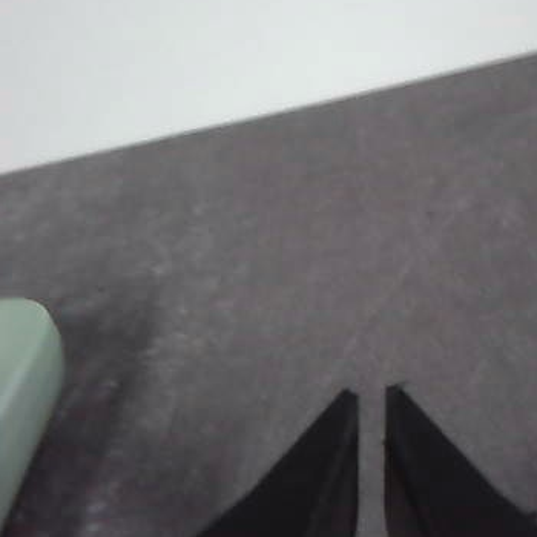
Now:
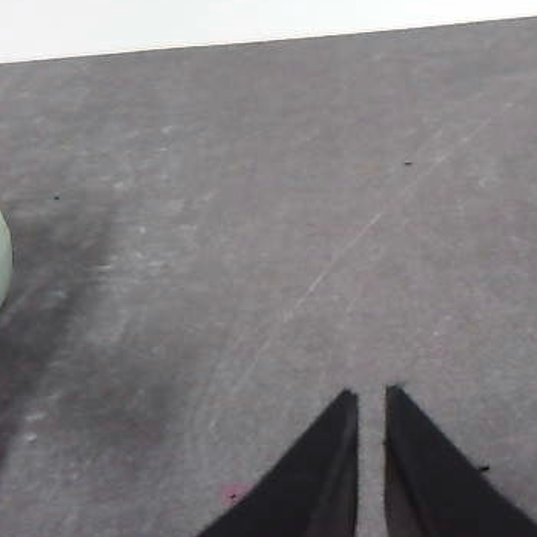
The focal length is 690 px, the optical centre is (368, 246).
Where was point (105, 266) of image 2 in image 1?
[151, 350]
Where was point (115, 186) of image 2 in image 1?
[154, 271]
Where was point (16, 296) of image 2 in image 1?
[70, 390]
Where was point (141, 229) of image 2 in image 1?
[182, 310]
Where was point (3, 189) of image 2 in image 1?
[51, 287]
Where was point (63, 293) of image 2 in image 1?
[114, 382]
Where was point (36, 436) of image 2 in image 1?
[98, 526]
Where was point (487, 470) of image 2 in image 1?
[536, 516]
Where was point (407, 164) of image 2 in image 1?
[430, 214]
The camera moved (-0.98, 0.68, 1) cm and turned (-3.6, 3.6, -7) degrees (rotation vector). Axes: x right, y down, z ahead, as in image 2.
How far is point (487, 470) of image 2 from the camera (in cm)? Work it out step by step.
Match in image 1: (536, 516)
Lens distortion: small
Without the rotation = (536, 516) rotated by (3.6, -3.6, 7) degrees = (457, 480)
Parallax in x = 457 - 487 = -30 px
Pixels from centre = 457 - 368 = 89 px
Depth = (focal length * move right - pixels from centre * move ahead) / parallax = (690 * (-0.98) - 89 * 1) / (-30) = (-676.2 - 89) / (-30) = -765.2 / (-30) = 25.5 cm
